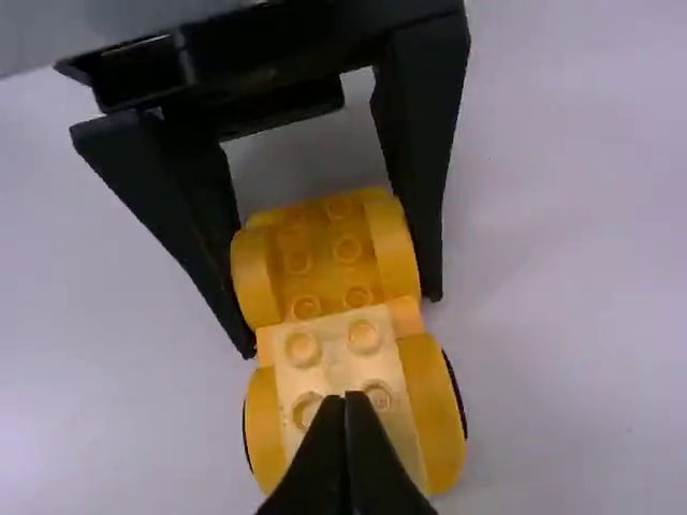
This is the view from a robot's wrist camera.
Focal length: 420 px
Is pixel (148, 266) less than 6.8 centimetres away from where the picture was taken? (yes/no) -> no
Pixel (470, 180) is how far from the camera? Roughly is fine. Say it as you would aloud. -> sixteen centimetres
What's the depth of pixel (216, 449) in this frame? Roughly is fine. Say it as you would aloud. -> fourteen centimetres
